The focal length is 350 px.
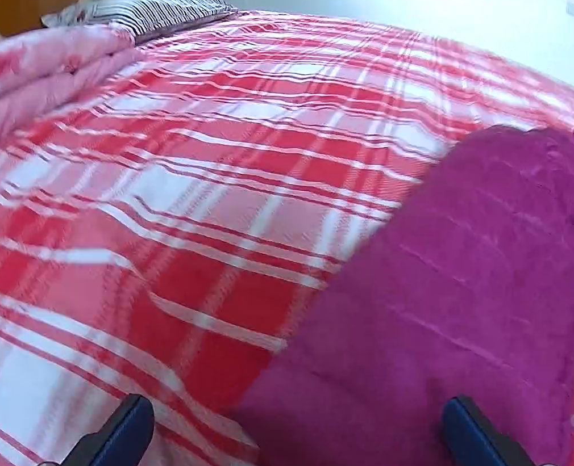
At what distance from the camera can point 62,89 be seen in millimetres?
434

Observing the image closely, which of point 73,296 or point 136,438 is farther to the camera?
point 73,296

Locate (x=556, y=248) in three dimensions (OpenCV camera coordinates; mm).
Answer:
(174, 2, 177)

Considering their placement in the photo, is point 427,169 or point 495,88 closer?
point 427,169

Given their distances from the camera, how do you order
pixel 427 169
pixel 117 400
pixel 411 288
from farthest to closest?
pixel 427 169
pixel 411 288
pixel 117 400

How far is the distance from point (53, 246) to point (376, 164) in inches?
9.17

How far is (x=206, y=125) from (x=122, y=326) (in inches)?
8.73

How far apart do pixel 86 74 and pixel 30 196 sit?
368 mm

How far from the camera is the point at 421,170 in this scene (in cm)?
25.8

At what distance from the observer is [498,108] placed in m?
0.43

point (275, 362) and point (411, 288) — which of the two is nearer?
point (275, 362)

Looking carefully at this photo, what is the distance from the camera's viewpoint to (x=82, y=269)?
0.17 metres

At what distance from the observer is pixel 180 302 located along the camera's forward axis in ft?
0.51

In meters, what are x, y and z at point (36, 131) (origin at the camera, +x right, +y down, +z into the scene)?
(-0.311, -0.144, 0.344)

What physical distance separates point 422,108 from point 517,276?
0.914ft

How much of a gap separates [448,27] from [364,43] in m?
1.51

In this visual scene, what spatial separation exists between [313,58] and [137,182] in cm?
41.0

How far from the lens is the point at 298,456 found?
3.67 inches

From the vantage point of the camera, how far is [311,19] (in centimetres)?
107.7

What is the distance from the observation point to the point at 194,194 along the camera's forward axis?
0.22 m

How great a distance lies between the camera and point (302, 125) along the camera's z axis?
31.0cm

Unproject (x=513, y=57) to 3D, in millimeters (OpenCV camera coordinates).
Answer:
(1352, -1165, 1622)

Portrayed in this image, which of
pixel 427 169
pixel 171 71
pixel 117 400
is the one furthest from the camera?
pixel 171 71
